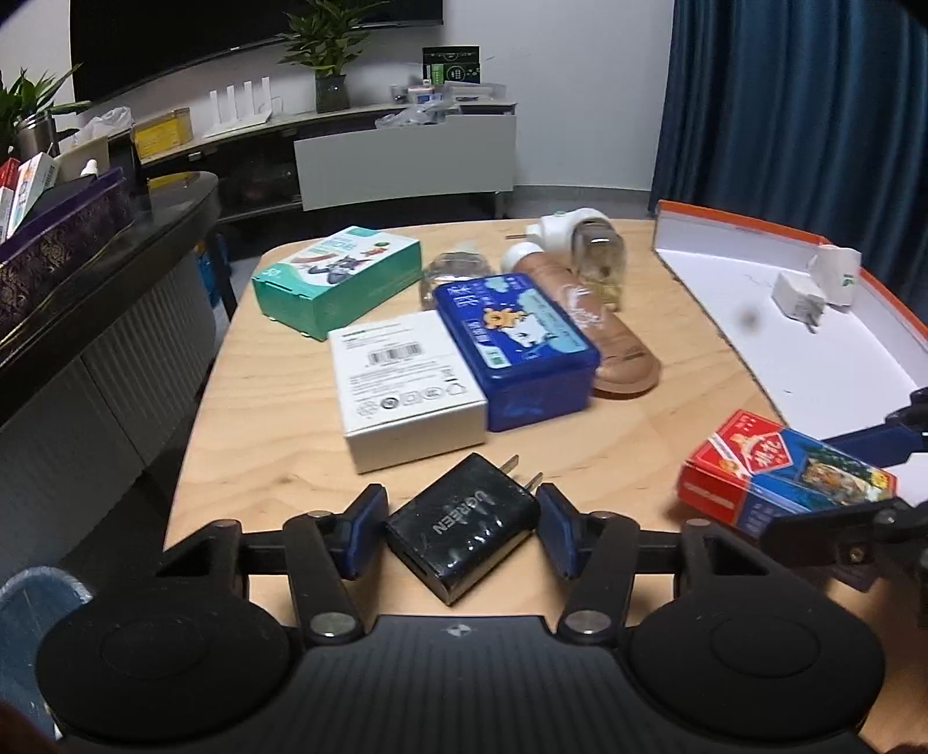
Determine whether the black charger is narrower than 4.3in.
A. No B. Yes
B.

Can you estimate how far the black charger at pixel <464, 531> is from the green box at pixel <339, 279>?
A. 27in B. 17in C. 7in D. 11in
C.

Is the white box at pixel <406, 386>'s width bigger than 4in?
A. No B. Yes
A.

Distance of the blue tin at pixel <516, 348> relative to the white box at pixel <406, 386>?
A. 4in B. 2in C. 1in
B.

